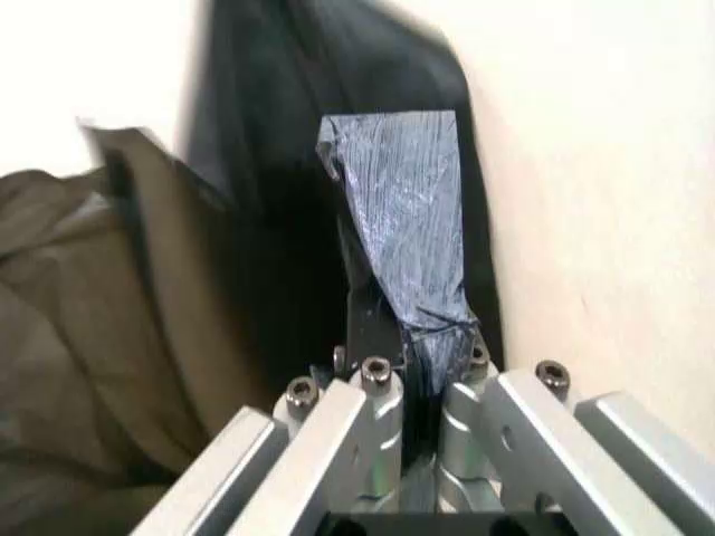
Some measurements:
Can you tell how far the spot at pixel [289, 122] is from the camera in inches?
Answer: roughly 10.1 in
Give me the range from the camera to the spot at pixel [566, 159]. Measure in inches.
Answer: roughly 10.2 in
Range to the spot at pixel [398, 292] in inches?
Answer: roughly 4.2 in
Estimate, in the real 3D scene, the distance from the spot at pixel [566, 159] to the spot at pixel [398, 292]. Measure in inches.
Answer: roughly 8.5 in
